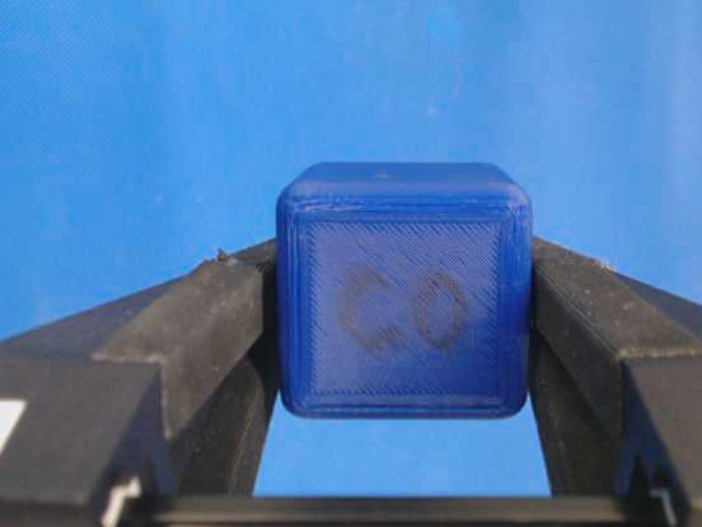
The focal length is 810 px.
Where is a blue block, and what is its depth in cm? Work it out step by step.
Pixel: (405, 257)
Endpoints: (279, 290), (529, 290)
Span in the image = 529 - 279 = 250 px
Physical span: about 3.9 cm
Distance from the camera = focal length * physical span / span in the image = 810 * 3.9 / 250 = 12.6 cm
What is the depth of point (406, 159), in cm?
27.9
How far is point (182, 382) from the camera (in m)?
0.095
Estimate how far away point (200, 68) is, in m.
0.271
